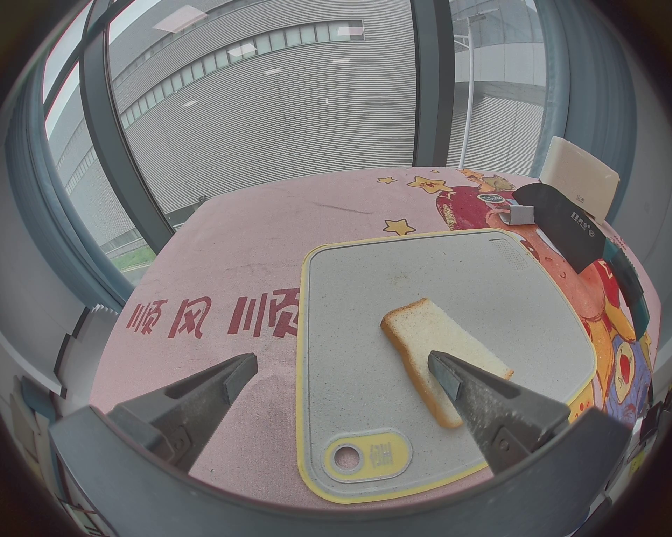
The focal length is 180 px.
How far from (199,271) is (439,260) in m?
0.277

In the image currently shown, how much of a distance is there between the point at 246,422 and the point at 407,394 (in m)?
0.097

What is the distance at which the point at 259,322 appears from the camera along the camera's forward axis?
0.141 metres

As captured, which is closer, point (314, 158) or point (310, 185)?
point (310, 185)

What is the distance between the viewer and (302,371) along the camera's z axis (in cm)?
10.6

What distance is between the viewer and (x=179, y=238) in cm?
26.0

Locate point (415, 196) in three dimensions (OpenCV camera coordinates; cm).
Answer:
(12.5, -11.2, 26.9)

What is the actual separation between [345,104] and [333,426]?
2.761ft

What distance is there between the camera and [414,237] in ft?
0.652

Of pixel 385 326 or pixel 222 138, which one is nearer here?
pixel 385 326

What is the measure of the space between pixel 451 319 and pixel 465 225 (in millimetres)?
170

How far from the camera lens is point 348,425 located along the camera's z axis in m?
0.080

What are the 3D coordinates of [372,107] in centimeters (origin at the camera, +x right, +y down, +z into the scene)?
(13.8, -60.4, 56.3)

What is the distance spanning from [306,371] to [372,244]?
143 millimetres

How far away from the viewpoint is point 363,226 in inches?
8.96

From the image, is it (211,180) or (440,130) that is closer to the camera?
(440,130)

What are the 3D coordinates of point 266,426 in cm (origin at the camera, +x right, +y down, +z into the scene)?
(-4.1, 9.4, 8.3)

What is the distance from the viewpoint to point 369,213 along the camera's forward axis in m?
0.246

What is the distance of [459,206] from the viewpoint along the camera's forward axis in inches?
9.66

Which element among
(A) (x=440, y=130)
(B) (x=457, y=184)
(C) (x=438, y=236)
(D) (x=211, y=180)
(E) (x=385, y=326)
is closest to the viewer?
(E) (x=385, y=326)

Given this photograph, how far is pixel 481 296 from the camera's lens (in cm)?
12.9

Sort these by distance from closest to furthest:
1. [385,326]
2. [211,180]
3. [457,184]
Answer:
[385,326] → [457,184] → [211,180]

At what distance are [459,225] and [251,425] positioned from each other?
293 millimetres
